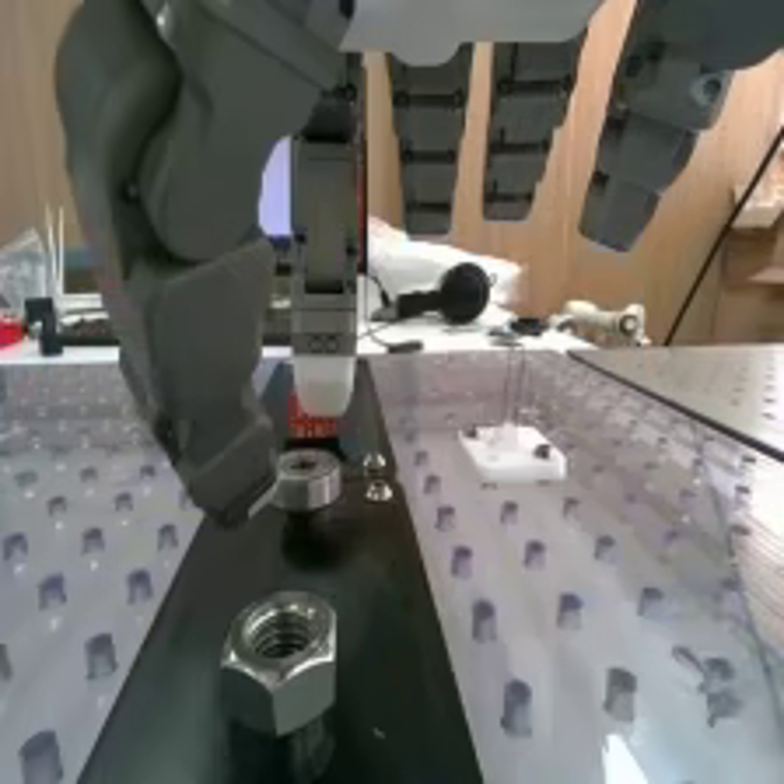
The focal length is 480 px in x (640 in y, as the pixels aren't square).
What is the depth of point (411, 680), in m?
0.10
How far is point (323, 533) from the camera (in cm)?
14.7
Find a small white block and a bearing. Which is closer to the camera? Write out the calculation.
Small white block: pixel (512, 456), depth ≈ 20.2 cm
Bearing: pixel (306, 477), depth ≈ 14.1 cm
Compare the depths: 14.1 < 20.2
Answer: bearing
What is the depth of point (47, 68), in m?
2.26
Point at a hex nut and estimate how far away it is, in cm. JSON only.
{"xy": [281, 663], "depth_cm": 7.5}
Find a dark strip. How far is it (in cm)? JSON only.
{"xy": [404, 701], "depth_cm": 9.3}
